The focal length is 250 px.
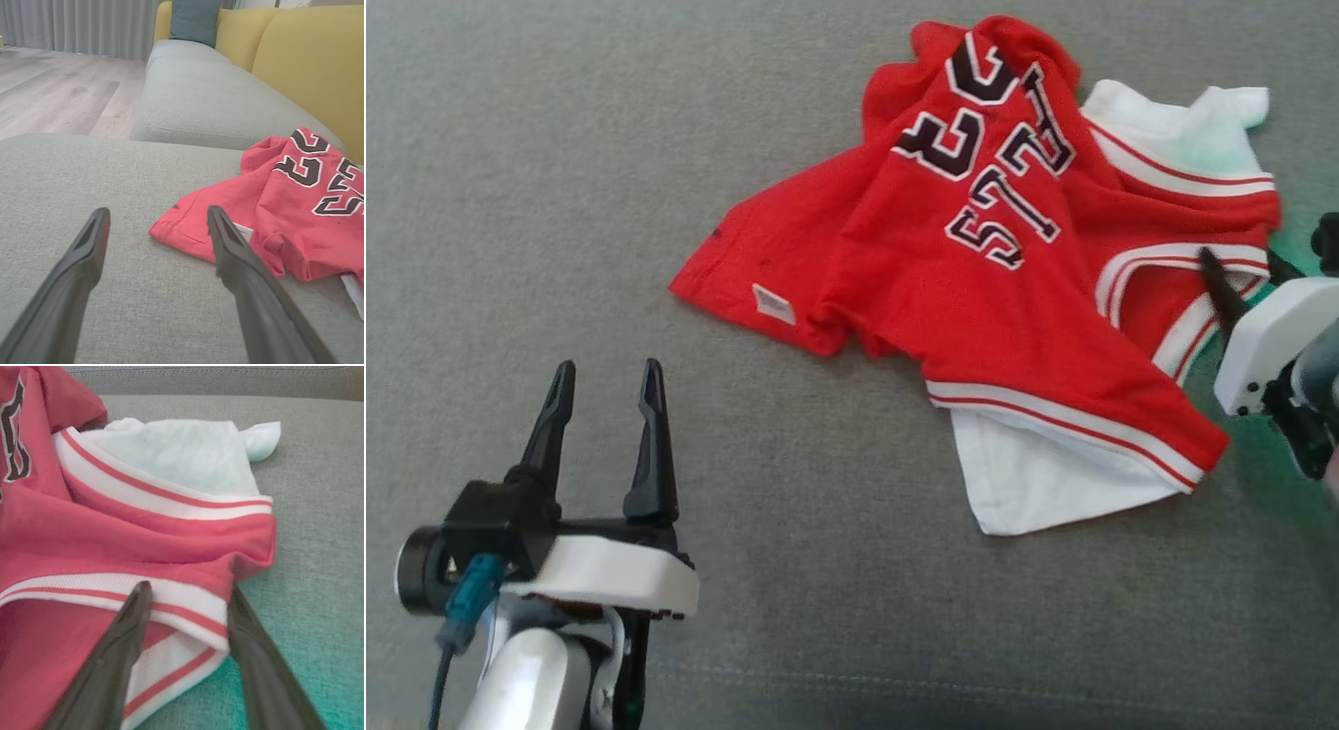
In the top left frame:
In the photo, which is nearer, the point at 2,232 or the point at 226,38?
the point at 2,232

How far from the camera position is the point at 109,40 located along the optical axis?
3235 mm

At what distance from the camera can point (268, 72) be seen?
128.2 cm

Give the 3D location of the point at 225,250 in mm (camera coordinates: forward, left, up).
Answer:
(81, -14, -22)

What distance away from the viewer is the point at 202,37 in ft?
7.956

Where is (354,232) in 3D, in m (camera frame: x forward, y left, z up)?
(0.231, -0.154, -0.045)

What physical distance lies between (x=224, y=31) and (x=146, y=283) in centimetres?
249.8

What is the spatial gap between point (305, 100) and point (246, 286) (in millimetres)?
1022

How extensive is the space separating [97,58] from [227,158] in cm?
331.3

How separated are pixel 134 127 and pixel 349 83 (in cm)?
62.9

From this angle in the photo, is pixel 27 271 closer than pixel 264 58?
Yes

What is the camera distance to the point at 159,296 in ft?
0.596

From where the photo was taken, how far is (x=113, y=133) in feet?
4.248

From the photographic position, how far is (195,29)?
2.397 metres

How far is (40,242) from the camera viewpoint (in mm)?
203

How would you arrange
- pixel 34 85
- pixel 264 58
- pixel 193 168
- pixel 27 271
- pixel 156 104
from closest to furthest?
pixel 27 271 → pixel 193 168 → pixel 156 104 → pixel 264 58 → pixel 34 85

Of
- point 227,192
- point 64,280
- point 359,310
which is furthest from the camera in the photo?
point 227,192

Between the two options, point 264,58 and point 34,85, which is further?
point 34,85

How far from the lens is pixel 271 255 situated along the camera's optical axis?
0.204m

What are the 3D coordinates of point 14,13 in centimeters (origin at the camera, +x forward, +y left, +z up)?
(293.6, 213.4, 216.3)

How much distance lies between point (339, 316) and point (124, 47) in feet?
12.310

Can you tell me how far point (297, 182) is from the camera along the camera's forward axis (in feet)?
0.936

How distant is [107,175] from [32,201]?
91 mm
